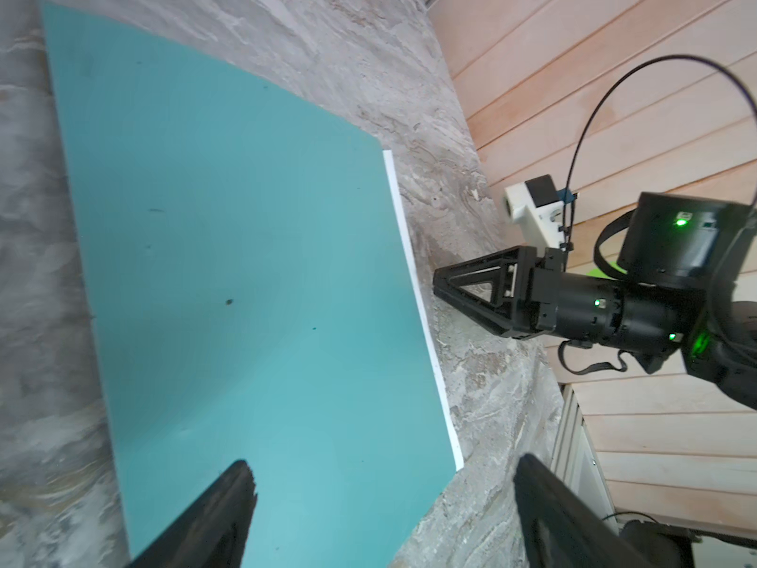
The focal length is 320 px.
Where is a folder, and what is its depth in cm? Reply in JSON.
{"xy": [242, 295], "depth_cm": 18.9}
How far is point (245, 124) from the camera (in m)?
0.22
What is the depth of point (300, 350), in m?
0.21
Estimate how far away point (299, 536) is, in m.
0.18
